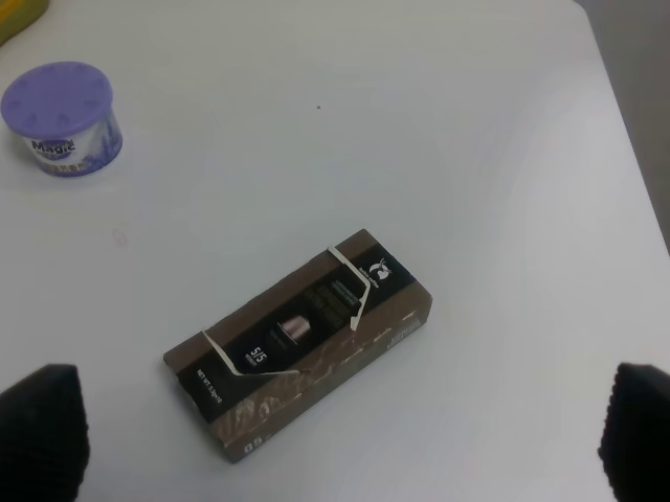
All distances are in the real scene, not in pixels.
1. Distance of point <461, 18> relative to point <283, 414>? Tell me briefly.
17.2 in
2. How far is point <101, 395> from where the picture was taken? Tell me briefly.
I'd estimate 14.1 in.
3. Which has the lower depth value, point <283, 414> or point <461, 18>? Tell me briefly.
Point <283, 414> is nearer the lens.
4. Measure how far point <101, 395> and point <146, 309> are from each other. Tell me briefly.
Just about 2.4 in.
